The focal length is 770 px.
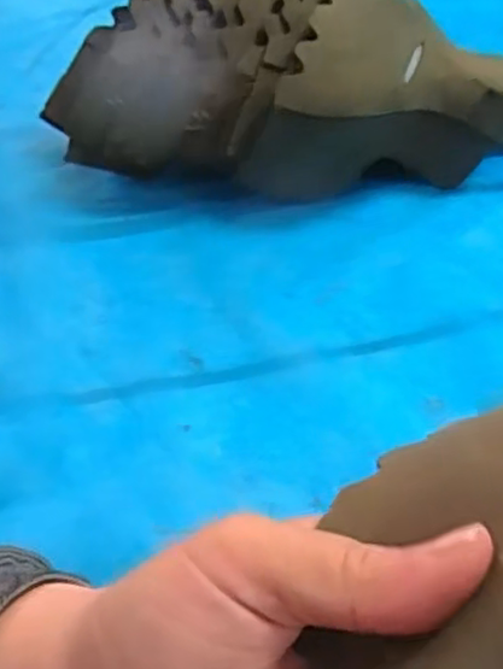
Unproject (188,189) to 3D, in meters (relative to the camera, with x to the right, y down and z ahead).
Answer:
(-0.044, -0.102, 0.537)

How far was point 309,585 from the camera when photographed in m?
0.174

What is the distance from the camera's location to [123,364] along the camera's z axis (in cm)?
42.8

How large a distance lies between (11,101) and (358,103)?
0.352 m

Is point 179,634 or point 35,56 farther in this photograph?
point 35,56

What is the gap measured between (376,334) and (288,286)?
6.4cm

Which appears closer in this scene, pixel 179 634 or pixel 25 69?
pixel 179 634

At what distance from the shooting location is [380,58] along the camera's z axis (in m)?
0.465

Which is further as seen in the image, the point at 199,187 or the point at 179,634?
the point at 199,187

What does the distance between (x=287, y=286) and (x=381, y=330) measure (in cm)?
6.5

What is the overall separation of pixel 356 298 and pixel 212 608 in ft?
0.940

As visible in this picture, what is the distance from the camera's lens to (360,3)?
48.5 cm

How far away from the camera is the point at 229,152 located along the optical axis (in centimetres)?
49.2

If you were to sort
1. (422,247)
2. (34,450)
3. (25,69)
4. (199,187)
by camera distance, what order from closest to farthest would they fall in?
(34,450)
(422,247)
(199,187)
(25,69)

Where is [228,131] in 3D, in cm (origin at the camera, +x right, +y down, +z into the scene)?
(-1.5, -12.9, 48.3)

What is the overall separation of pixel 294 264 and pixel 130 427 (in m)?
0.144

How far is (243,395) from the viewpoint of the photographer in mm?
408

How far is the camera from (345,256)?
0.470 m

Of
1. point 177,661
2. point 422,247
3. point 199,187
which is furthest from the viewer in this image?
point 199,187

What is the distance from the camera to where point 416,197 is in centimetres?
50.9

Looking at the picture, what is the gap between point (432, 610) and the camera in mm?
166

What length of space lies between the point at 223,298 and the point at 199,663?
29.5cm

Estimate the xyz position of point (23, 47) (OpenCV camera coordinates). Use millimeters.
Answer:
(-229, -289, 767)
